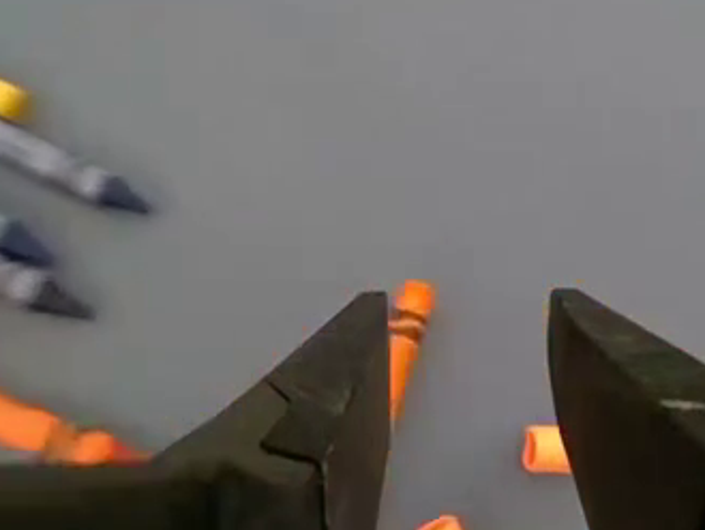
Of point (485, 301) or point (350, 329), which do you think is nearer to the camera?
point (350, 329)

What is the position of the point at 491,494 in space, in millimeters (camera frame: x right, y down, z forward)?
(33, 53, 164)

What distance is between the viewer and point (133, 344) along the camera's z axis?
165mm

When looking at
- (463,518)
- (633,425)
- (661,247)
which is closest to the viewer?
(633,425)

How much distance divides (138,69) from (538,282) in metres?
0.12

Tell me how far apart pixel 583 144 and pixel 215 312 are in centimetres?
10.8

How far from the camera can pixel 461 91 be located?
188mm

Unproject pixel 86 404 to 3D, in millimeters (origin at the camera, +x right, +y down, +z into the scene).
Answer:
(-58, 30, 161)

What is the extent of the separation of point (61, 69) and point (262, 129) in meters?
0.05

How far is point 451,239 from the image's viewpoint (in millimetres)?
178

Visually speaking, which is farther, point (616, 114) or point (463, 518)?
point (616, 114)

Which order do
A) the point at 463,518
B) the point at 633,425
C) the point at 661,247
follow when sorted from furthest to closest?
the point at 661,247, the point at 463,518, the point at 633,425

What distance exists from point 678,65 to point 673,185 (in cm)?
3.9

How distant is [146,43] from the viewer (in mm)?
183

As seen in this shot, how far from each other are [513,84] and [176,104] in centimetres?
9.1

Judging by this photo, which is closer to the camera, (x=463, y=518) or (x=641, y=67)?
(x=463, y=518)

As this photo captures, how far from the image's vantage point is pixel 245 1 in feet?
0.62

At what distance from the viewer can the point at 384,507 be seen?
0.16 metres

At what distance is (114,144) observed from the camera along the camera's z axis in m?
0.17

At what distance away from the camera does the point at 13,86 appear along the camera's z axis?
17.0 cm

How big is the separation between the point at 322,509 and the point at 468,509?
4.35 inches

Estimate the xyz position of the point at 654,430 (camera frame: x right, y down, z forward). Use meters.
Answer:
(0.031, 0.017, 0.071)

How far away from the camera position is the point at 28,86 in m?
0.18
